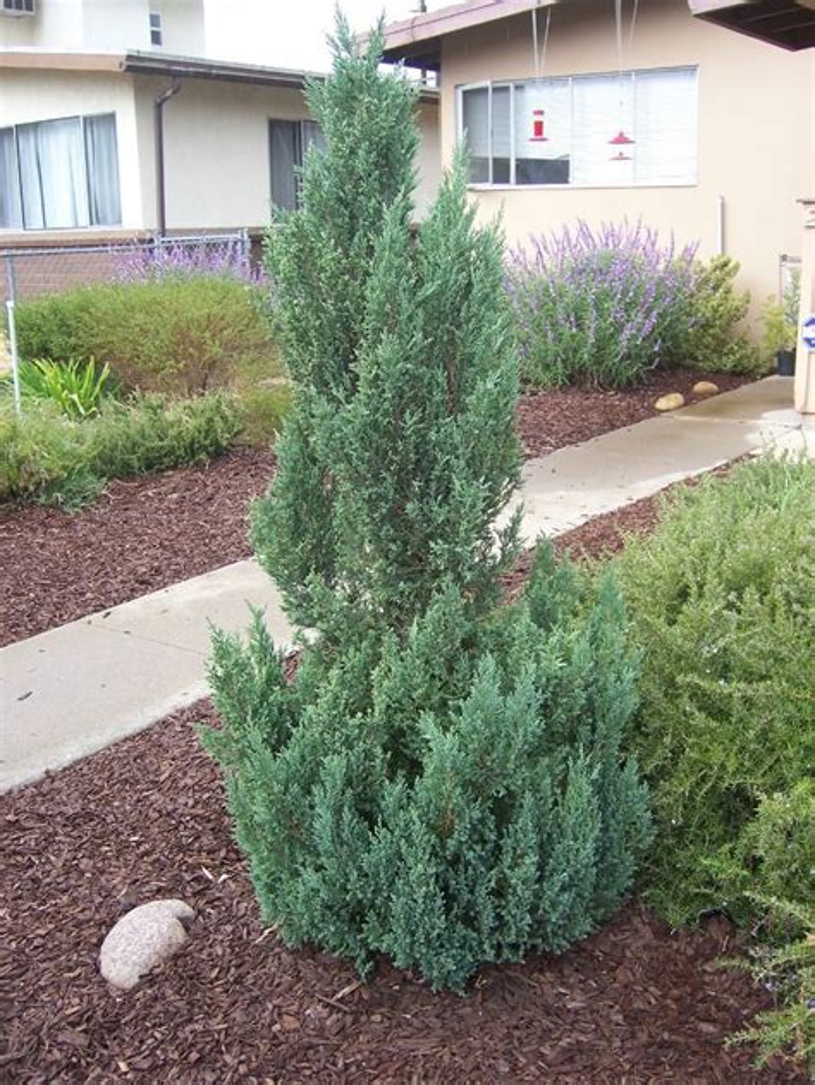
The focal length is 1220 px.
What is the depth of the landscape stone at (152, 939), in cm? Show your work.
Endpoints: (101, 976), (189, 905)
True size ~ 28.6 cm
Apparent size = sqrt((189 - 101)**2 + (976 - 905)**2) = 113 px
Distance from the camera = focal length * true size / apparent size = 1220 * 28.6 / 113 = 308.8 cm
